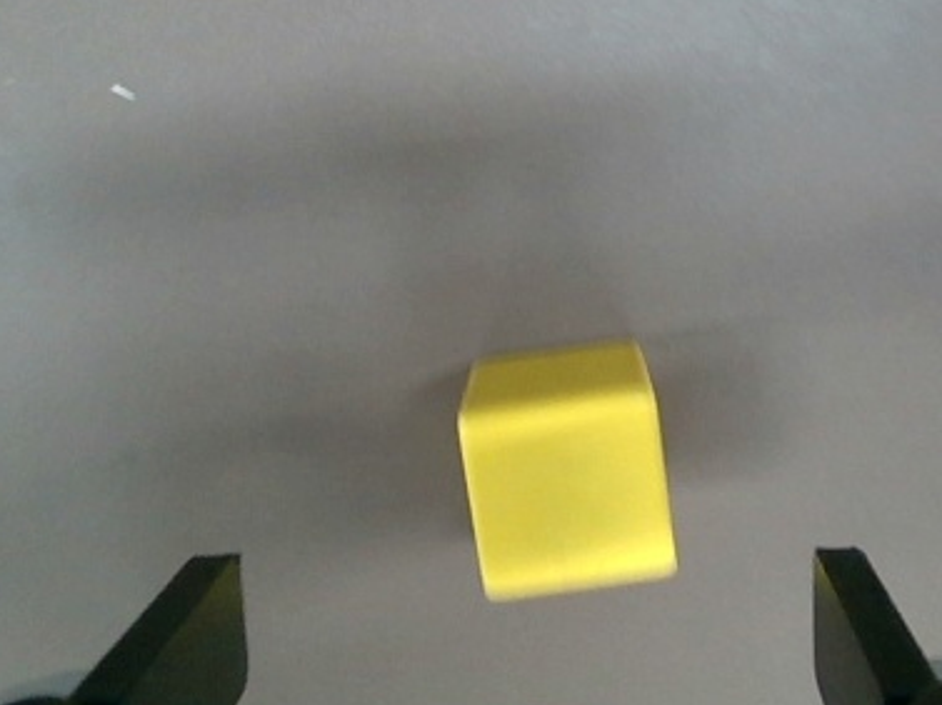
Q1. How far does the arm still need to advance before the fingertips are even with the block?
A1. 3.1 inches.

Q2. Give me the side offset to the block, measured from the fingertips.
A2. Right by 0.2 inches.

